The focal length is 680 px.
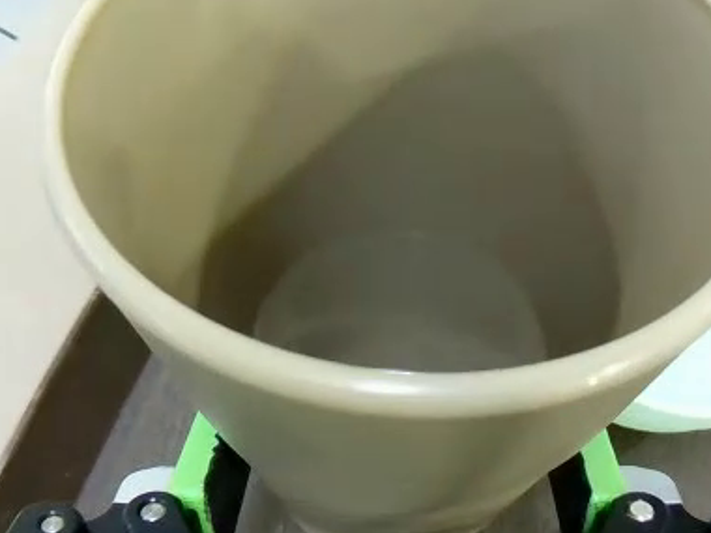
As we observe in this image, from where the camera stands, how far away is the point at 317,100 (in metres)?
0.13

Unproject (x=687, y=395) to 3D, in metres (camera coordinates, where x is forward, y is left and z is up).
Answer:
(0.187, -0.100, -0.041)

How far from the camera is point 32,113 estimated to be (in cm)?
31.0

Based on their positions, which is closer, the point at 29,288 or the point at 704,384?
the point at 704,384

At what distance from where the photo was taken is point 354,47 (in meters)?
0.12

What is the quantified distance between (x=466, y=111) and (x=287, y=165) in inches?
1.49

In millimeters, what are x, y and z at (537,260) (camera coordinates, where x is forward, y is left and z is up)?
(140, -39, 1)

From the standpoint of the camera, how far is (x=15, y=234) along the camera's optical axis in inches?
10.62

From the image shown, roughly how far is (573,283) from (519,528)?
111 millimetres

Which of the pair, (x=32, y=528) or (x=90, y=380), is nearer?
(x=32, y=528)

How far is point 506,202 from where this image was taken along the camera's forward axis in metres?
0.14

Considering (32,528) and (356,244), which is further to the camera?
(356,244)

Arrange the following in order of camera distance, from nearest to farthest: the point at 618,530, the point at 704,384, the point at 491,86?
the point at 618,530 → the point at 491,86 → the point at 704,384

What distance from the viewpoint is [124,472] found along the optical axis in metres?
0.21

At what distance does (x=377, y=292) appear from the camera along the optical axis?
6.26 inches

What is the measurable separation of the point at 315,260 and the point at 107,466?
0.12 m

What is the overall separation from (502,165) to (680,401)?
0.341 feet

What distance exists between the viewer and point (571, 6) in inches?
4.09

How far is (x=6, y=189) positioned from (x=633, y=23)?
10.94 inches

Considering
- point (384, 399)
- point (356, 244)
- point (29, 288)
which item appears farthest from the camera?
point (29, 288)

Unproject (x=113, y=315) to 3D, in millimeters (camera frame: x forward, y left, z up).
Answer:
(225, 84, -18)

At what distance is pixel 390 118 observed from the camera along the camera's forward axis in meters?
0.14

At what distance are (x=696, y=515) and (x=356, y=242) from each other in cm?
15.6
